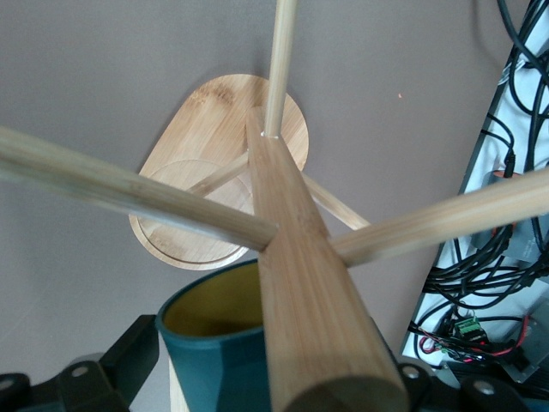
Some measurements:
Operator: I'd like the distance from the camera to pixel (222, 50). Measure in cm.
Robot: 28.9 centimeters
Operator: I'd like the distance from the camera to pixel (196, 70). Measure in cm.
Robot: 29.4 centimeters
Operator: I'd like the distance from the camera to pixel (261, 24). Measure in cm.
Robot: 28.3 centimeters
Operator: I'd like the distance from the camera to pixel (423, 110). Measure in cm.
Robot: 33.1 centimeters
